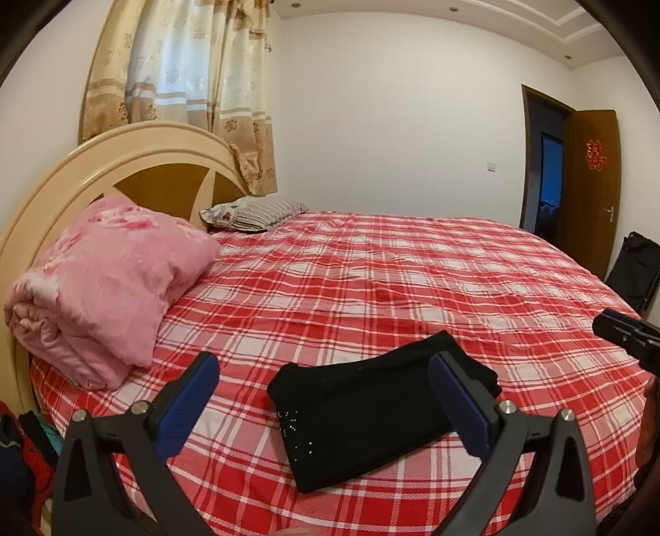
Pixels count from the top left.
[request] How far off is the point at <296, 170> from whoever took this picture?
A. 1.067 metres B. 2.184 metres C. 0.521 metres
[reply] B
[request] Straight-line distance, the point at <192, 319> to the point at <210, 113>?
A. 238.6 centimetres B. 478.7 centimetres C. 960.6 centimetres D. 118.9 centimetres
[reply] D
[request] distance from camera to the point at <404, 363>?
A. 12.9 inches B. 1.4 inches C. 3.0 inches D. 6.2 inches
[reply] A
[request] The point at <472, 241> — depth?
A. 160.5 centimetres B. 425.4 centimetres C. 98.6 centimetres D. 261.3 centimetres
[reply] C
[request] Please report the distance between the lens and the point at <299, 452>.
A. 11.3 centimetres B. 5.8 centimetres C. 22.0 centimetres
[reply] C
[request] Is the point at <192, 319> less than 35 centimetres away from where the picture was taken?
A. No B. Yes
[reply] A
